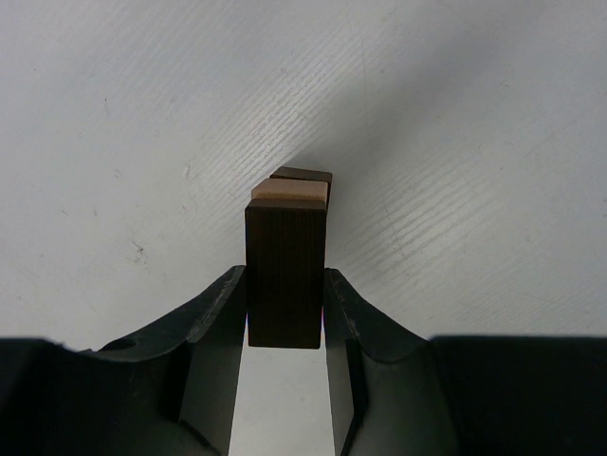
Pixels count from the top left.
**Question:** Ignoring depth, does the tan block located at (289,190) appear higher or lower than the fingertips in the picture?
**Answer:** higher

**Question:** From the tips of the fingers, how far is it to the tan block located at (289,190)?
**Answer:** 3.4 centimetres

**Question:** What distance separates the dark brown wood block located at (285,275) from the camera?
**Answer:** 14.1 centimetres

